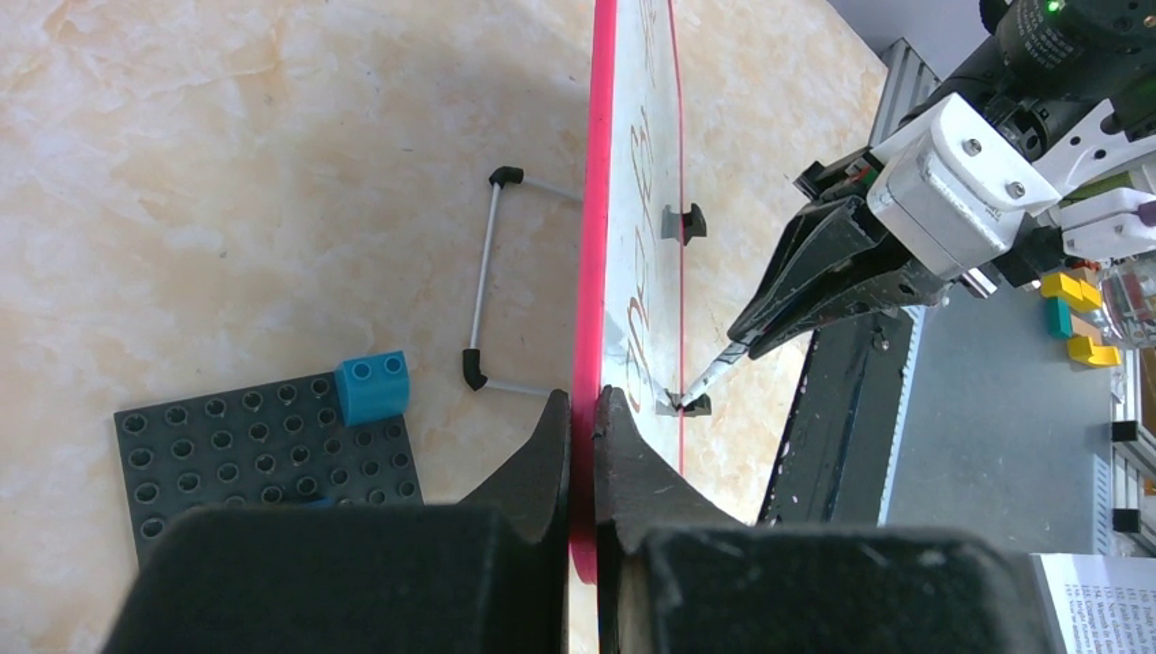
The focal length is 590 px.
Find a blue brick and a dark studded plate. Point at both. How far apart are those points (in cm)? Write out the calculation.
Blue brick: pixel (372, 387), depth ≈ 29.9 cm
Dark studded plate: pixel (232, 455), depth ≈ 28.5 cm
Difference in the image plane ≈ 7.2 cm
Depth difference = 29.9 - 28.5 = 1.4 cm
Straight-line distance = sqrt(difference in the image plane^2 + depth difference^2) = sqrt(7.2^2 + 1.4^2) = 7.3 cm
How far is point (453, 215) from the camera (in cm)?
38.6
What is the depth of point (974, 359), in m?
0.66
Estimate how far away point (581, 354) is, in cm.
13.9
